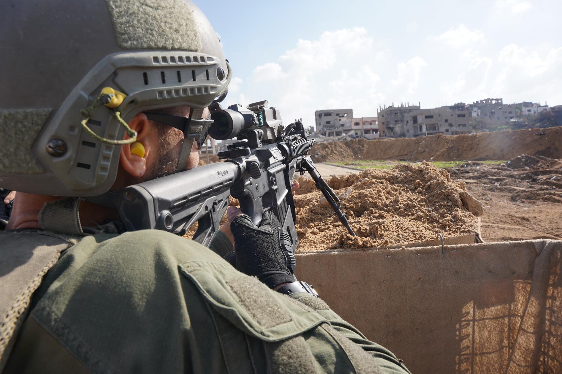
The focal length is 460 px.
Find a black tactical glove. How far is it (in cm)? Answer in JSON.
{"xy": [262, 250], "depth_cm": 79.3}
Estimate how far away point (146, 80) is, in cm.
61.5
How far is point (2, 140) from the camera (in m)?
0.57
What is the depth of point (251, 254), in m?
0.79
